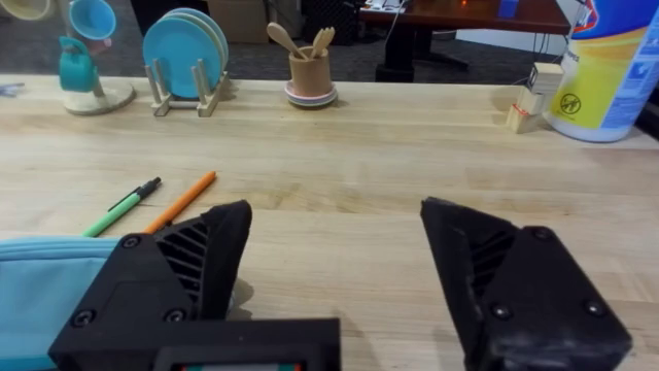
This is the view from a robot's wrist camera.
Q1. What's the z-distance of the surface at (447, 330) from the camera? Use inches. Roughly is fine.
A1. ~12 in

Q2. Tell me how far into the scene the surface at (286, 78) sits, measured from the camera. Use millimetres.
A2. ~2647 mm

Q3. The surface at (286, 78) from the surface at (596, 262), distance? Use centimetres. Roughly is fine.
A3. ~250 cm

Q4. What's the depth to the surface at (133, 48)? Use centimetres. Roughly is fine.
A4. ~309 cm

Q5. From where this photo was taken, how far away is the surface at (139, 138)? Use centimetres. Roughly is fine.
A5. ~51 cm

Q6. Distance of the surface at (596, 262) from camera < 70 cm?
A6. yes

